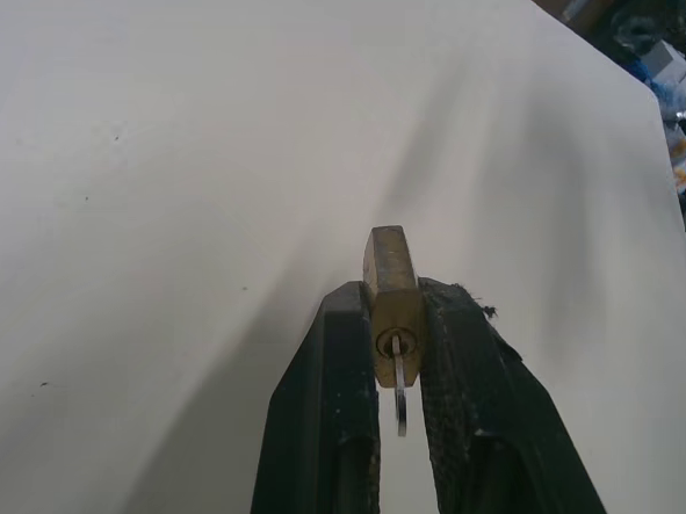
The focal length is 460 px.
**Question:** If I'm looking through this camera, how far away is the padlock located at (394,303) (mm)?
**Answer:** 86

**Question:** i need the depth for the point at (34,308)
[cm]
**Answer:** 10.9

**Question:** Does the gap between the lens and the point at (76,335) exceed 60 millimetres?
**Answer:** Yes

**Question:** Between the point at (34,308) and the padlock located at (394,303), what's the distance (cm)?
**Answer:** 8.6

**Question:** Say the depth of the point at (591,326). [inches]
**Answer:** 8.0

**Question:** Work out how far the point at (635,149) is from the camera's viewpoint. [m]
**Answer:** 0.349

